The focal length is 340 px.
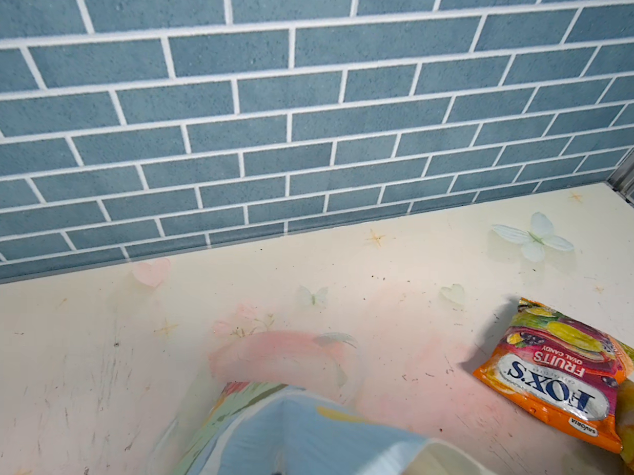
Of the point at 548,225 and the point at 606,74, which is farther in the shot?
the point at 548,225

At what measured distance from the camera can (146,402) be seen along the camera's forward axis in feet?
1.155

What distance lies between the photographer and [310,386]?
383mm

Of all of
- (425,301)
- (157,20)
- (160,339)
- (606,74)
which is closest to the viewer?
(157,20)

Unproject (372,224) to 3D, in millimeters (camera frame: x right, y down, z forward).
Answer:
(86, -14, 572)

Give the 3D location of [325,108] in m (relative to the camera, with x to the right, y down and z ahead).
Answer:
(0.007, -0.143, 0.447)

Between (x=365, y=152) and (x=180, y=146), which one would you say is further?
(x=365, y=152)

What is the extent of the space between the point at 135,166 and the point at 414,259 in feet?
1.313

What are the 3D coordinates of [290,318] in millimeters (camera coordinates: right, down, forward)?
(-37, 101, 441)

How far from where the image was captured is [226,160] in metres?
0.451

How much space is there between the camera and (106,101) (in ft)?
1.192

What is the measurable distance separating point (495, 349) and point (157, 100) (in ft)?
1.531

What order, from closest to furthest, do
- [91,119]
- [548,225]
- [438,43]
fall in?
[91,119], [438,43], [548,225]

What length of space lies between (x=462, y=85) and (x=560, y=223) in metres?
0.295

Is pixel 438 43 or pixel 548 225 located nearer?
pixel 438 43

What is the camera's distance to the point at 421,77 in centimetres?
46.0

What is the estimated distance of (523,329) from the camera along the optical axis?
41.9 centimetres

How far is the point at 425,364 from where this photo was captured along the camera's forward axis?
1.368ft

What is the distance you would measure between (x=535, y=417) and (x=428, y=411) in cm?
12.0

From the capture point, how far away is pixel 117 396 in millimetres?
352

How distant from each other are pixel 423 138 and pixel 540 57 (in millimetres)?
155

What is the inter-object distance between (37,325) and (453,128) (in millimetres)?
610

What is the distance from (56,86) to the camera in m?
0.341
